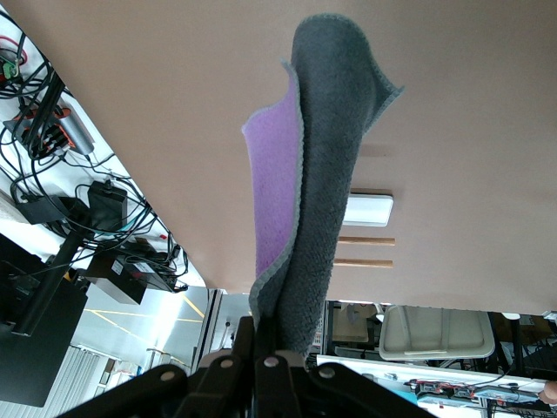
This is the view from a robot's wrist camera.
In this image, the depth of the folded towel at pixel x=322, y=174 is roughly 15.7cm.
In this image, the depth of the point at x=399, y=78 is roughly 46.6cm.
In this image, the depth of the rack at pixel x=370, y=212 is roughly 68.2cm.
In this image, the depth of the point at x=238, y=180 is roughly 69.1cm.
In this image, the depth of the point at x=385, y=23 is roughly 41.0cm.
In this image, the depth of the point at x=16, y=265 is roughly 82.0cm.
